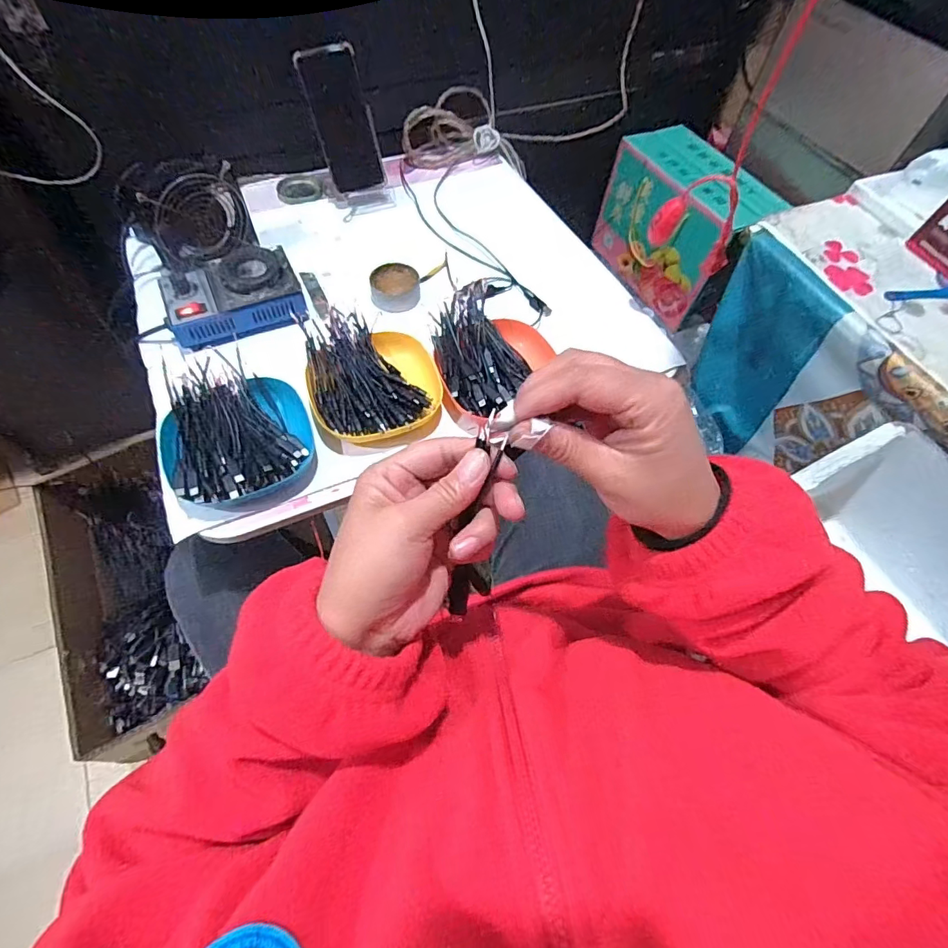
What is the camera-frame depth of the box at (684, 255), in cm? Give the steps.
Opposite edges: (727, 156), (618, 277)
Actual span parallel to the image plane ~ 34.8 cm
Span in pixels = sqrt((727 - 618)**2 + (277 - 156)**2) = 163 px
Focal length ~ 480 px
Distance from the camera = focal length * actual span / span in pixels = 480 * 34.8 / 163 = 102.5 cm
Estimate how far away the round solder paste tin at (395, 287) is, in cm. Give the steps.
Opposite edges: (369, 287), (420, 287)
Actual span parallel to the image plane ~ 6.6 cm
Span in pixels = 420 - 369 = 51 px
Distance from the camera = focal length * actual span / span in pixels = 480 * 6.6 / 51 = 62.1 cm
